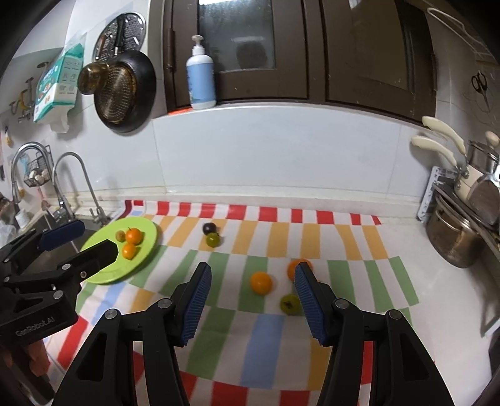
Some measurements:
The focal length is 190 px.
Query: To put the yellow-green fruit seen at [289, 304] on the opposite side of the green fruit seen at [213, 240] in the camera's view, should it be moved left or right?
Result: Left.
Query: Camera's view: is rightward or leftward the way to push the green fruit seen at [213, 240] so it ends up touching the yellow-green fruit seen at [289, 304]?
Result: Rightward.
